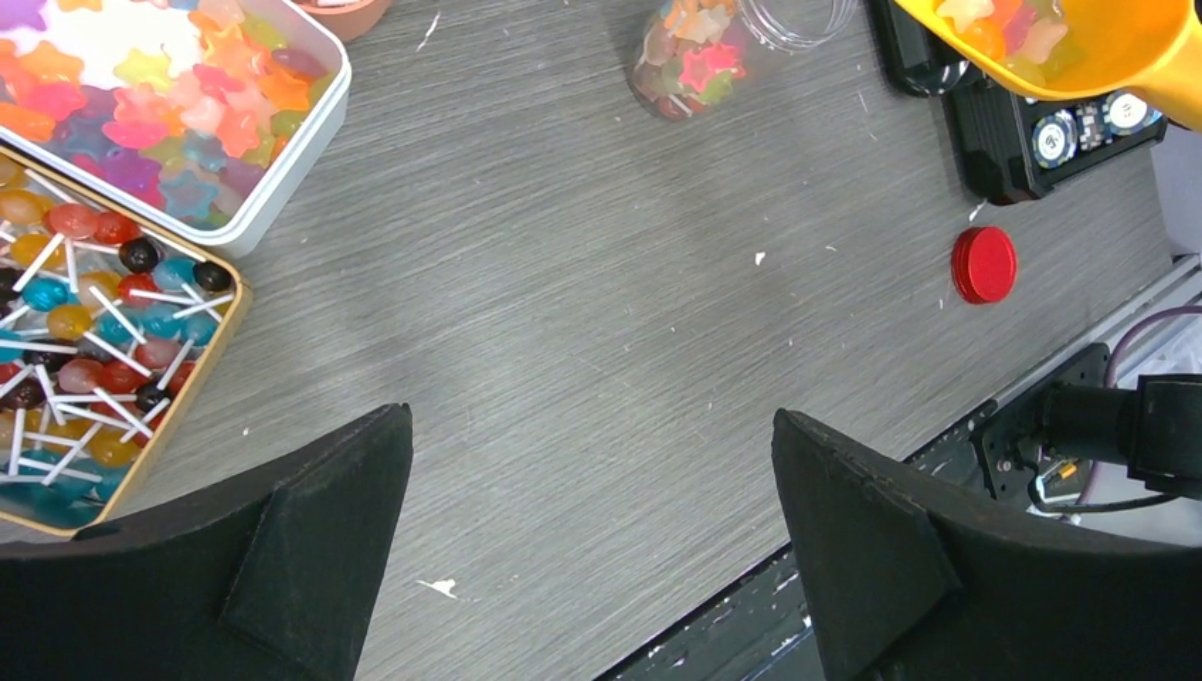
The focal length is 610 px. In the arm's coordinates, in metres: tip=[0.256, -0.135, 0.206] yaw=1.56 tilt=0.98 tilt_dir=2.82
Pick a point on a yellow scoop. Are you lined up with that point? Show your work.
Yellow scoop: pixel (1137, 36)
Spot straight below the gripper: (443, 390)
Gap right in the picture ≈ 0.215 m
Gap up in the picture ≈ 0.136 m
Picture right, in the arm's axes = (cos(yaw), sin(yaw)) = (cos(1.56), sin(1.56)) = (0.011, 1.000)
Picture up, in the arm's axes = (-sin(yaw), cos(yaw)) = (-1.000, 0.011)
Move = gap right · picture right + gap up · picture up = 0.215 · (0.011, 1.000) + 0.136 · (-1.000, 0.011) = (-0.134, 0.216) m
Goal = tip + move = (0.256, -0.135) + (-0.134, 0.216) = (0.122, 0.081) m
Length of the move = √((-0.134)² + 0.216²) = 0.254 m
Lined up (within 0.02 m)? 0.254 ≥ 0.02, so no
